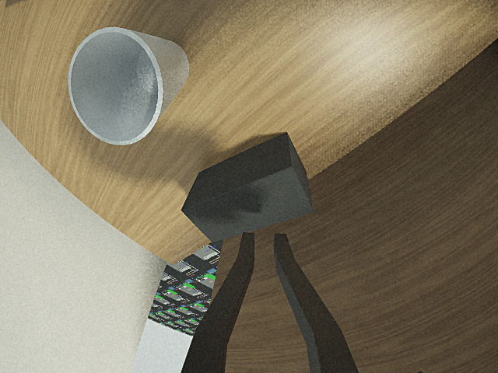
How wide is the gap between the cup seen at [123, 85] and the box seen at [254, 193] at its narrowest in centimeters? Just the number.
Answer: 7.3
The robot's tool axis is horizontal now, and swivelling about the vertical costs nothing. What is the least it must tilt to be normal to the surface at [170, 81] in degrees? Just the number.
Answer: 9
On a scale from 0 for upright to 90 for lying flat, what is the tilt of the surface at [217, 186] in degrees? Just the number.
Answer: 0
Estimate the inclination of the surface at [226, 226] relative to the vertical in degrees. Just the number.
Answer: 90
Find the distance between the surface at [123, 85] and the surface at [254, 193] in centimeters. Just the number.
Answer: 14.8
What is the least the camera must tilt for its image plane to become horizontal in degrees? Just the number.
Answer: 38
